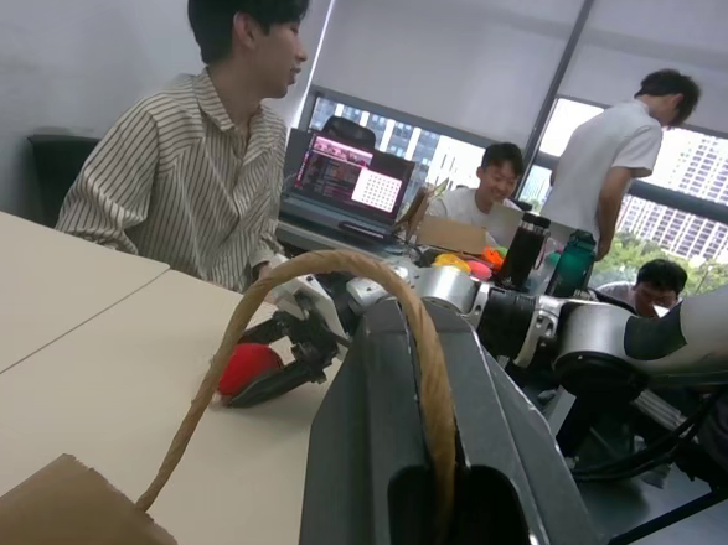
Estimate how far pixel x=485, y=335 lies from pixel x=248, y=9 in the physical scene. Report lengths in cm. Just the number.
71.4
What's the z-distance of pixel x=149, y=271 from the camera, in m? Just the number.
0.650
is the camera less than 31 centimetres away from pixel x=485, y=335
No
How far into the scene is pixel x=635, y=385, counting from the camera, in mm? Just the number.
382
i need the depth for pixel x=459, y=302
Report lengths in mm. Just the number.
423
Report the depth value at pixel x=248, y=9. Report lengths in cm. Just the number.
83.2
